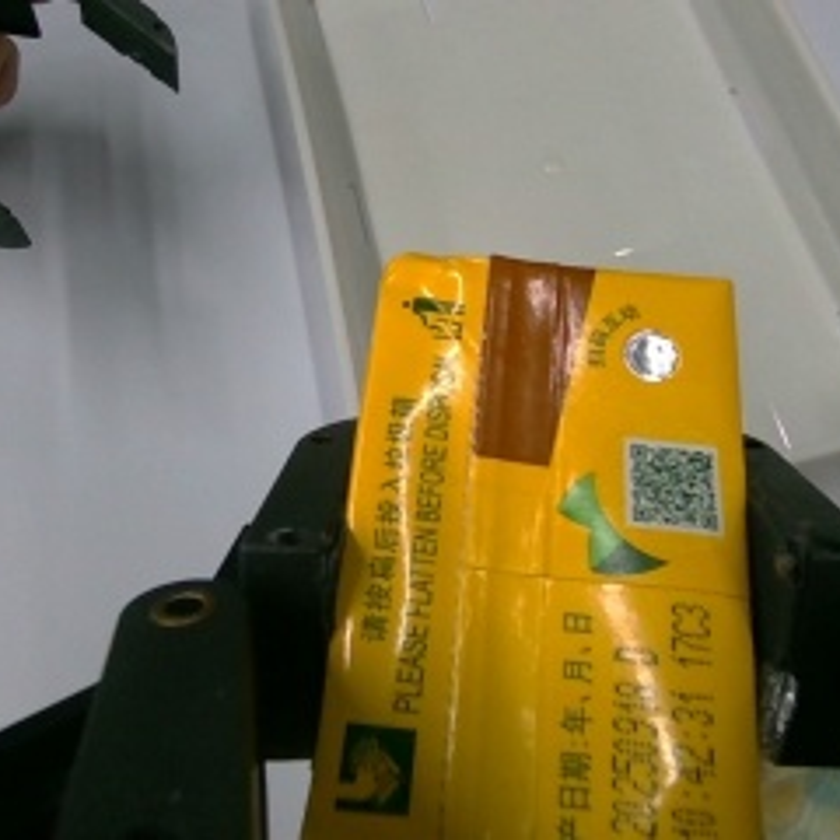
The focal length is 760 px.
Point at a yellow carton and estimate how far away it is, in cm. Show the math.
Pixel: (540, 698)
Edges: (348, 547), (743, 547)
Size in the image = 743 − 348 = 395 px
Real size ≈ 4.1 cm
Depth = focal length × real size ÷ size in the image = 760 × 4.1 ÷ 395 = 7.9 cm
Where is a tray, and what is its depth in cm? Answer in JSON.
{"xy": [589, 131], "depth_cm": 34.0}
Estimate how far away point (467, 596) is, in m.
0.077
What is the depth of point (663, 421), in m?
0.083
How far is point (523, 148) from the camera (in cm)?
34.0
